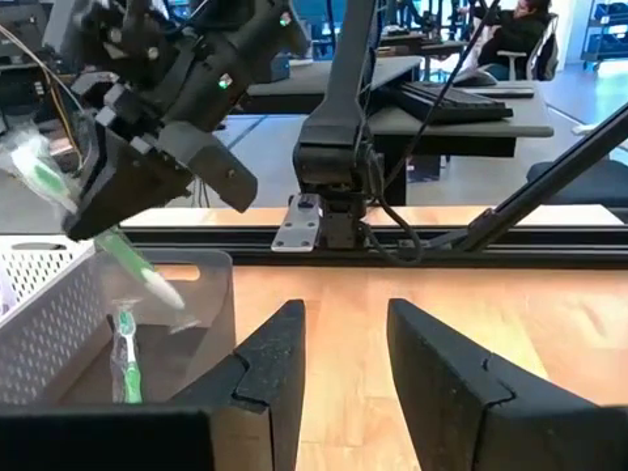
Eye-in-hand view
<question>right or left: where does the green handle near column 134, row 374 have to go to get to the white basket near column 34, row 263?</question>
<answer>left</answer>
<question>Relative to the photo, should the white basket near column 34, row 263 be pushed down or up so it arrives at the green handle near column 134, row 374?</question>
<answer>down</answer>
